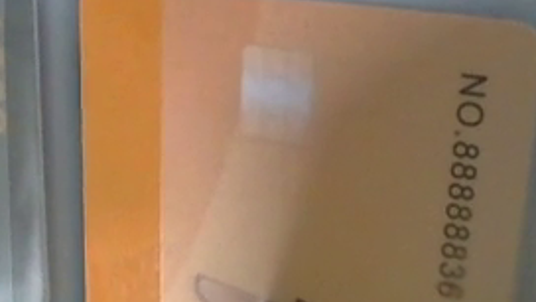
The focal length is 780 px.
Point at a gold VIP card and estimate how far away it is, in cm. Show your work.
Position in the image: (310, 166)
Opposite edges: (87, 184), (524, 204)
Apparent size = √((524 - 87)² + (204 - 184)²) = 437 px
Actual size ≈ 5.5 cm
Depth = focal length · actual size / apparent size = 780 · 5.5 / 437 = 9.8 cm
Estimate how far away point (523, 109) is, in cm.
8.3
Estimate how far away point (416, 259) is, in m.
0.090
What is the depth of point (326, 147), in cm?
9.1
